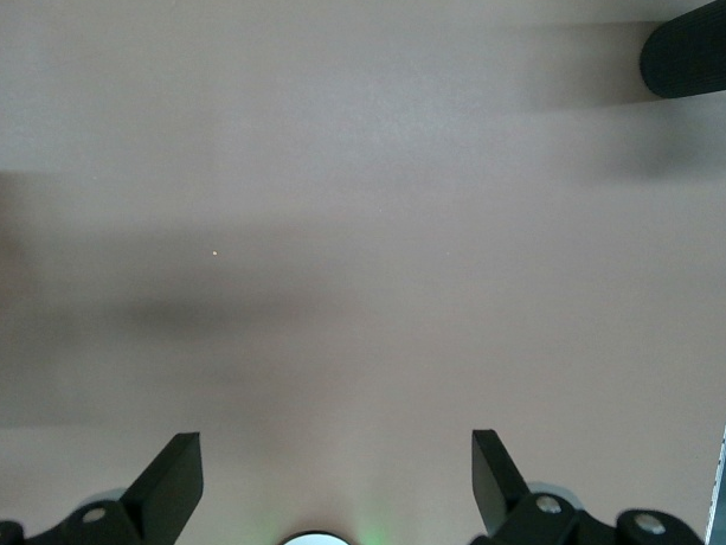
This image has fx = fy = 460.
**Give a pixel on the black ribbed cylinder, and its distance along the optical axis in inches.**
(696, 56), 19 in

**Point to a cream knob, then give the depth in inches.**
I don't see any cream knob in this image.

